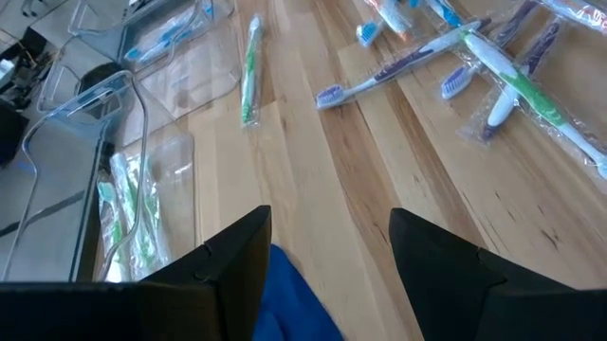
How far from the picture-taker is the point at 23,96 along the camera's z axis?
323.5 centimetres

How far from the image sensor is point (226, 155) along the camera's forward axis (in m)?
0.363

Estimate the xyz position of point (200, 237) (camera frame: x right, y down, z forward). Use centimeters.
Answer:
(-11.1, 6.8, 32.3)

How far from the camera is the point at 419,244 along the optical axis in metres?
0.083

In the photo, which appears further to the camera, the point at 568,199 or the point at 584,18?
the point at 584,18

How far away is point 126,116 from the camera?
0.469m

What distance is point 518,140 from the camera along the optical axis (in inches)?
9.36

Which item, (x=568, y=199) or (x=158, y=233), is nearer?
(x=568, y=199)

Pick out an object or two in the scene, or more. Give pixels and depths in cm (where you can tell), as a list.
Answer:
- bins (143, 114)
- green toothbrush (248, 70): 40.2 cm

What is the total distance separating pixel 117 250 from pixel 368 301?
0.941 feet

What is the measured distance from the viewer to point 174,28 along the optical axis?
53.6 centimetres

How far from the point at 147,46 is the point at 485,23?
0.535 m

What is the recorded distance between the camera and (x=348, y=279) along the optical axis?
24.3 centimetres

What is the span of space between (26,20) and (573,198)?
18.772ft

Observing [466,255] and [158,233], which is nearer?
[466,255]

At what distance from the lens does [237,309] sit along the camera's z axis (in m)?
0.070

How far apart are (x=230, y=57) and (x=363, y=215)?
32.2 centimetres

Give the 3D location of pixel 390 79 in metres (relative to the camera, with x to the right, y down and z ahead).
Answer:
(0.087, -0.097, 0.315)
